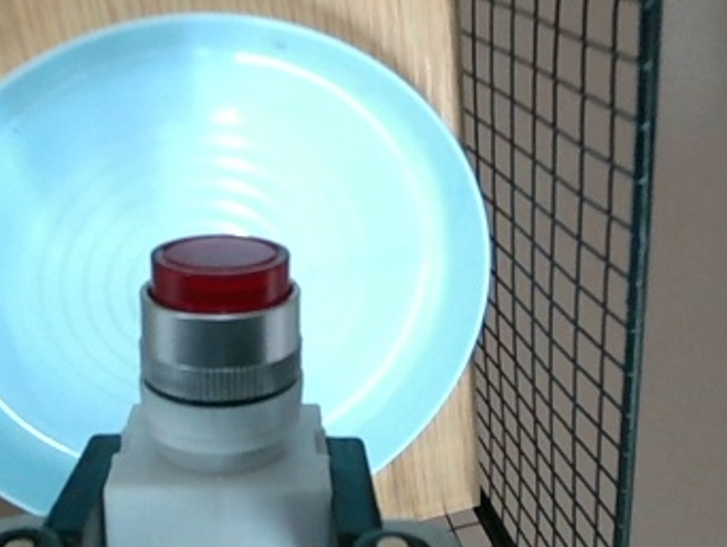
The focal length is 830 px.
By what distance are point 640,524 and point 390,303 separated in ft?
1.441

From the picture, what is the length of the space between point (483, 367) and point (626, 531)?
0.293 ft

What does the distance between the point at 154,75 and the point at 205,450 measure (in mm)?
132

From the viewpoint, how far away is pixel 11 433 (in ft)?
0.883

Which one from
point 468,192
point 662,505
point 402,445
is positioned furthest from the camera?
point 662,505

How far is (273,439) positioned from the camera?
138mm

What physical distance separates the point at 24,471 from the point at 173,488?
0.165 meters

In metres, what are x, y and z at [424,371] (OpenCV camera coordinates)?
(0.020, 0.033, 0.296)

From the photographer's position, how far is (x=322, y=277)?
28.0cm

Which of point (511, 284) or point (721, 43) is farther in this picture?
point (721, 43)

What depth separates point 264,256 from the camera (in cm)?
13.8

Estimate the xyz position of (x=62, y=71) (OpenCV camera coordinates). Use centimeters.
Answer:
(-8.2, -5.5, 21.4)

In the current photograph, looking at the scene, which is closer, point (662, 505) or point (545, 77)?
point (545, 77)

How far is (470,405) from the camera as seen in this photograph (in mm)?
328

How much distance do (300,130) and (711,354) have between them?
1.393 feet

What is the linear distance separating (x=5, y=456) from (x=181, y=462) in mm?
161

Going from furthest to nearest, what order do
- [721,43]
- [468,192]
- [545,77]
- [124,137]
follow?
1. [721,43]
2. [468,192]
3. [124,137]
4. [545,77]

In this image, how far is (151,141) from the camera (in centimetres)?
24.1

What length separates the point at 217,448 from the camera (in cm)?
13.3

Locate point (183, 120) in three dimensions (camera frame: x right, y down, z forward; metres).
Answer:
(-0.054, -0.046, 0.239)

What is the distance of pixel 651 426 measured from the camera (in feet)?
1.959

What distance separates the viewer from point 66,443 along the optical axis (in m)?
0.282

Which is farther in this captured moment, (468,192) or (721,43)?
(721,43)
